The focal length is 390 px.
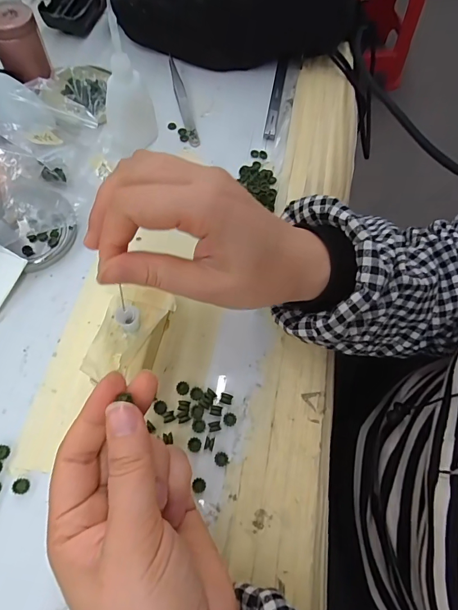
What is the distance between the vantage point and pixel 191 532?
195 millimetres

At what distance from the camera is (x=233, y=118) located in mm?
380

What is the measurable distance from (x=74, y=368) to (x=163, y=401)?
0.069m

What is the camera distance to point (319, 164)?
1.157 ft

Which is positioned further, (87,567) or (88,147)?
(88,147)

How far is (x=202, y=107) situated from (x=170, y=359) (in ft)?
0.863

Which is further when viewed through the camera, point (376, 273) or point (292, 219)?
point (292, 219)

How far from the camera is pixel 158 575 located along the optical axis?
0.491 feet

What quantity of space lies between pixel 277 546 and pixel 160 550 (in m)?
0.107

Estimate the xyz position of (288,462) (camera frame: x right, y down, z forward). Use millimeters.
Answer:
(38, 102, 254)

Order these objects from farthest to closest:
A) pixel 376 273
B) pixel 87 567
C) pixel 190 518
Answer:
pixel 376 273 > pixel 190 518 > pixel 87 567

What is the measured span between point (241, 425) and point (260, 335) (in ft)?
0.212

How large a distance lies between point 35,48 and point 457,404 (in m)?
0.460

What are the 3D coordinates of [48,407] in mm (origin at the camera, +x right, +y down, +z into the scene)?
(-123, 69, 262)

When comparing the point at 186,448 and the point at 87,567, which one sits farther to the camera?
the point at 186,448

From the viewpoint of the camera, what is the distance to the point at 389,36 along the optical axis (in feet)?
5.471

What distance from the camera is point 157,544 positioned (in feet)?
0.514

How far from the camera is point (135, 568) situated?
149mm

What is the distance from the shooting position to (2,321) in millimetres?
283

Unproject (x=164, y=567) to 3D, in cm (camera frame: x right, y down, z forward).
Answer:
(-2.5, 10.2, 15.3)

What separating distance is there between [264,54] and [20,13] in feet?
0.773

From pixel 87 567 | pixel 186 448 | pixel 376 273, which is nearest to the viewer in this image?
pixel 87 567

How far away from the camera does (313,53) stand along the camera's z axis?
0.417 m
